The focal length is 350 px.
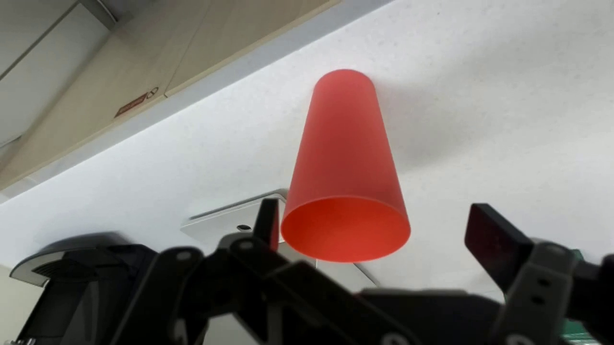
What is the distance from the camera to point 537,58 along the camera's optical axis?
0.957 feet

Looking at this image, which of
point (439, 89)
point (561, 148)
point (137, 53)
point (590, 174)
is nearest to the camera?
point (439, 89)

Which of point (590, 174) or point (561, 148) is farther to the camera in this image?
point (590, 174)

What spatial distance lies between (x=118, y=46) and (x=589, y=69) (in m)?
0.981

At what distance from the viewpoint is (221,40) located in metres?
0.474

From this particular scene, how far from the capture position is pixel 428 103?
13.17 inches

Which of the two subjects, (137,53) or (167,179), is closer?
(167,179)

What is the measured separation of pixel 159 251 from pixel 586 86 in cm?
63.7

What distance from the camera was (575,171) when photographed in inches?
15.55

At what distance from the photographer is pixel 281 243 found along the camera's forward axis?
1.716 ft

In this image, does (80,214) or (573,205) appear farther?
(80,214)

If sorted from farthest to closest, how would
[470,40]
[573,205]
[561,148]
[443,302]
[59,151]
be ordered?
[59,151], [573,205], [561,148], [470,40], [443,302]

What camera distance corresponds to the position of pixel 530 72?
0.302 m

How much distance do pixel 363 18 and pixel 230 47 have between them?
0.219m

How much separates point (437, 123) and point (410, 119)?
28 mm

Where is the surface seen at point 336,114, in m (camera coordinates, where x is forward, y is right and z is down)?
(0.261, 0.020, -0.045)

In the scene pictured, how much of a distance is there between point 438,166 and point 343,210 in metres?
0.177

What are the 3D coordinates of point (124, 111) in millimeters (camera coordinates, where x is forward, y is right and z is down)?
(517, -272, -93)

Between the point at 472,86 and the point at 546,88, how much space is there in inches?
2.55

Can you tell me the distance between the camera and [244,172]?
0.434 m

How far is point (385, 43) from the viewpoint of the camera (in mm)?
291

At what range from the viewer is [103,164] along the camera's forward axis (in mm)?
443

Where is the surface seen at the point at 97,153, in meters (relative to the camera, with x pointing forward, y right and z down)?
(0.428, -0.258, -0.025)
